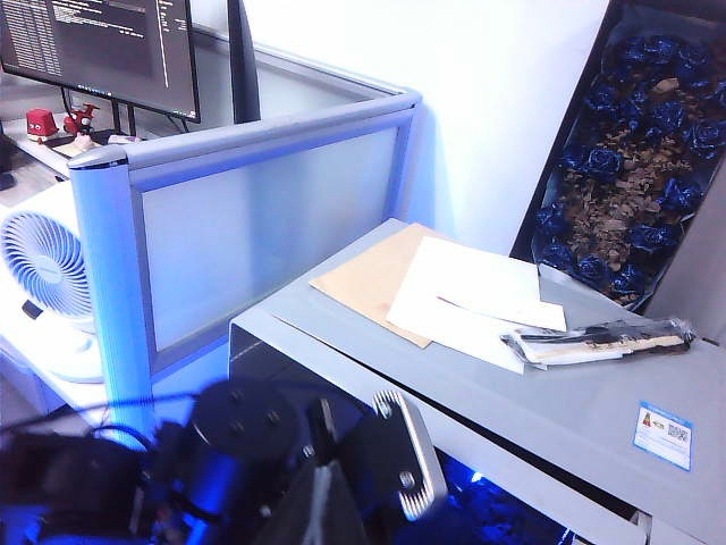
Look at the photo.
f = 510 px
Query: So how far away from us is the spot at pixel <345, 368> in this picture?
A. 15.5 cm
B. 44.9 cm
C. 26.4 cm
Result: B. 44.9 cm
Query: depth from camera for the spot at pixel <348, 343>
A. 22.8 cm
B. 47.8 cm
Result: B. 47.8 cm
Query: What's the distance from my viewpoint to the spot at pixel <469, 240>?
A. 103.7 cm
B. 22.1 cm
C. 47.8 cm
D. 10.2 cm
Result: A. 103.7 cm
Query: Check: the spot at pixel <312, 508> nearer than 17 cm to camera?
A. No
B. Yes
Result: B. Yes
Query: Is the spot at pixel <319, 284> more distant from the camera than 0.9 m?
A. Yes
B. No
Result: B. No
